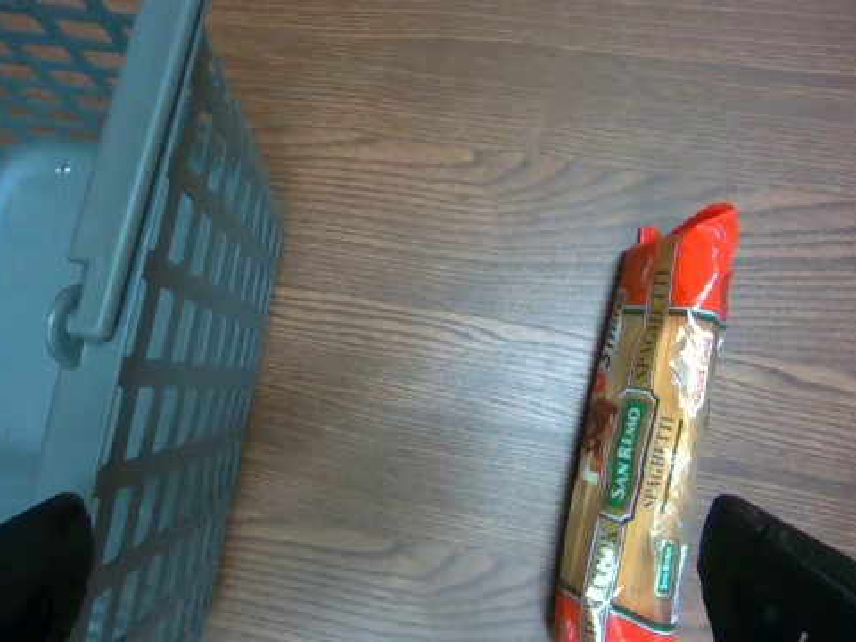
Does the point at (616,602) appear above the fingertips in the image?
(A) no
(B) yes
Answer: A
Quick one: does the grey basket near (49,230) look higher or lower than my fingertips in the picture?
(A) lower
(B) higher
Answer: B
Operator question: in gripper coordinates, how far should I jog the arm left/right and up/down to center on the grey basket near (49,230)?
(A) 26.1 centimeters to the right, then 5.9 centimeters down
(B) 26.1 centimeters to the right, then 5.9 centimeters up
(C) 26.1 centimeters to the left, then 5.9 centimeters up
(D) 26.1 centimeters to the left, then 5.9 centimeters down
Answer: D
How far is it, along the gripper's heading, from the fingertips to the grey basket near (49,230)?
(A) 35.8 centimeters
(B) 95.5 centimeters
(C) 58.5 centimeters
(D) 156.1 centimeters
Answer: A
